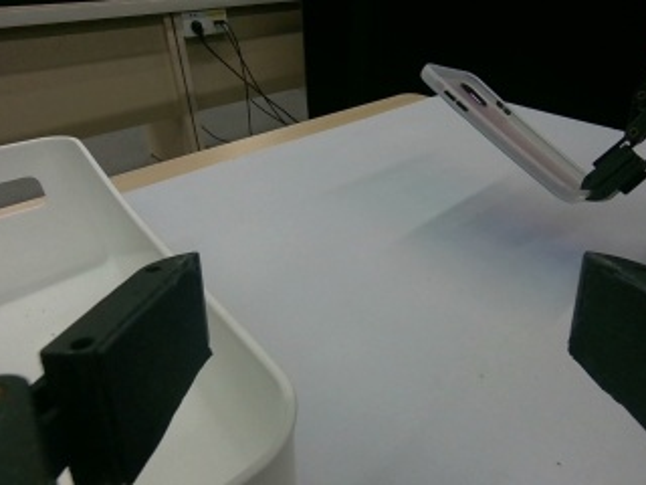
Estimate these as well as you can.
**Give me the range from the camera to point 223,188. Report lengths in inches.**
That's 20.8in.

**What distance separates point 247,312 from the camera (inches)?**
That's 12.8in.

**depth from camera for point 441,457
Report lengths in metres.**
Close to 0.198m.

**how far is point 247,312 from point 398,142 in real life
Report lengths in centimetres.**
Estimated: 29.2cm.

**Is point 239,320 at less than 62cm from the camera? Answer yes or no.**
Yes.

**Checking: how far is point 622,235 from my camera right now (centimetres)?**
Approximately 30.0cm.

